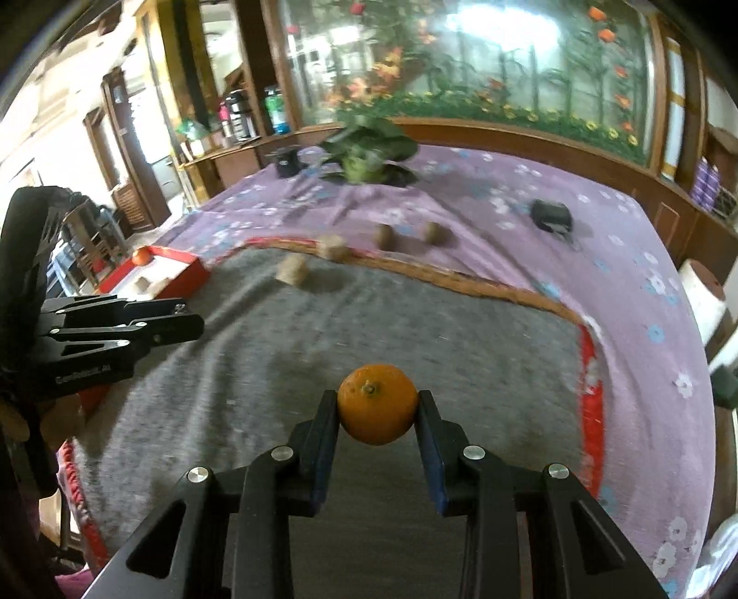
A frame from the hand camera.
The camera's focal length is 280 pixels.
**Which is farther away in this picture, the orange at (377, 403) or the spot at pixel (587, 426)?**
The spot at pixel (587, 426) is farther.

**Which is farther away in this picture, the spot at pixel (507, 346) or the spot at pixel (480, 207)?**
The spot at pixel (480, 207) is farther.

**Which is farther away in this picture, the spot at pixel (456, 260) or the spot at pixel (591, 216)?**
The spot at pixel (591, 216) is farther.

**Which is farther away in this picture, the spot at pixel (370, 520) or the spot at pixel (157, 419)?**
The spot at pixel (157, 419) is farther.

